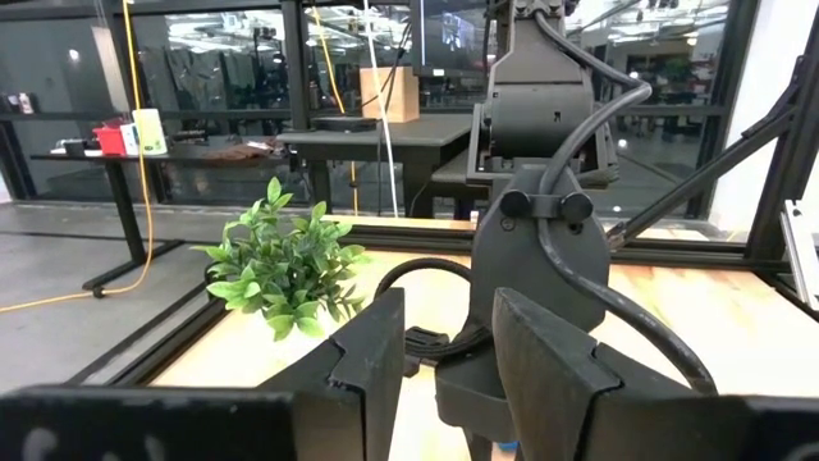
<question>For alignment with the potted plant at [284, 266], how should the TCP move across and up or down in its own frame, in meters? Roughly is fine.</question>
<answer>0.13 meters to the left, 0.11 meters down.</answer>
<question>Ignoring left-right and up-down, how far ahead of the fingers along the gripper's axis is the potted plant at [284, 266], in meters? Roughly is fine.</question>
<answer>0.26 meters.</answer>
